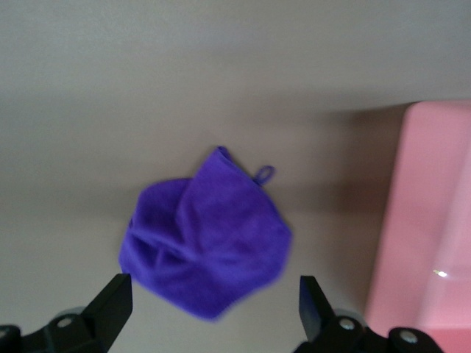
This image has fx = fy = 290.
> Tell me the distance from the viewpoint to the cloth at (204, 251). Measure in m.
0.31 m, roughly.
> How far apart sideways are the gripper tips and the cloth at (204, 251), and in what direction in m?
0.02 m to the left, approximately.
